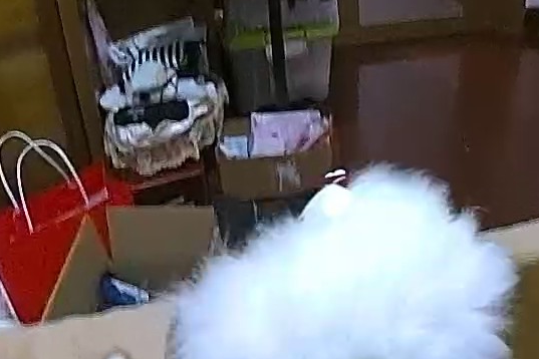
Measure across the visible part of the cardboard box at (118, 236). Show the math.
Physical span ≈ 11.5 cm
Endpoints: (110, 208), (133, 283)
Span in the image = √((133 - 110)² + (283 - 208)²) = 78 px
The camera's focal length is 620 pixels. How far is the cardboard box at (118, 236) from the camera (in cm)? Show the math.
Distance = focal length · physical span / span in the image = 620 · 11.5 / 78 = 91.4 cm
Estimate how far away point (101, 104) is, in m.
1.24
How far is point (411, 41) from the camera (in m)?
2.11
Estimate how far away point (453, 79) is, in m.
1.86
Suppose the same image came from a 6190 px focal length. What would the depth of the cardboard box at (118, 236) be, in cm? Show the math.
Distance = focal length · physical span / span in the image = 6190 · 11.5 / 78 = 912.6 cm
